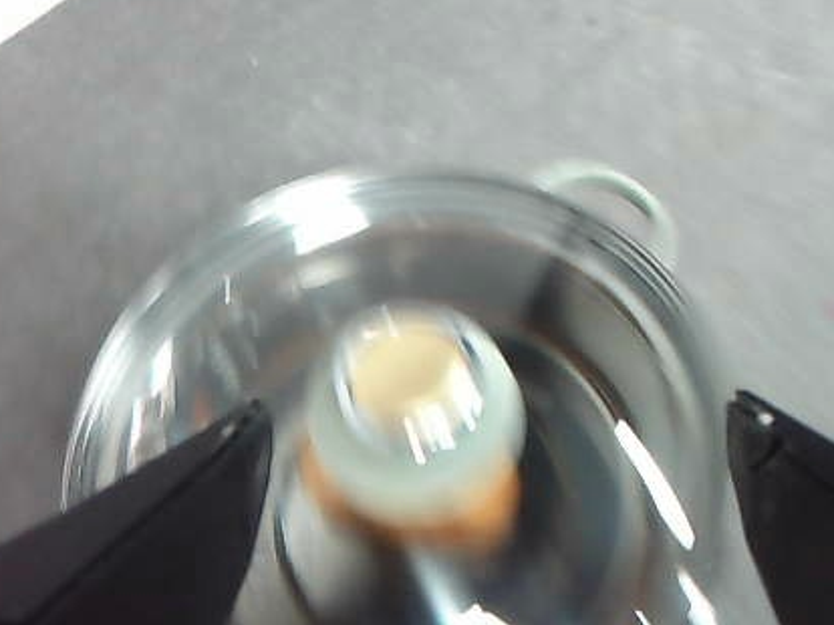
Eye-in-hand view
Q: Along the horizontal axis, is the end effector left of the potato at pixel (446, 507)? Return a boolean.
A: False
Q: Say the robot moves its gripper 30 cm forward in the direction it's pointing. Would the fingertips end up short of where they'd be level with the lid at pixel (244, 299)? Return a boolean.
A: False
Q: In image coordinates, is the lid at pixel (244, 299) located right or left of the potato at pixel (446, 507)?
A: left
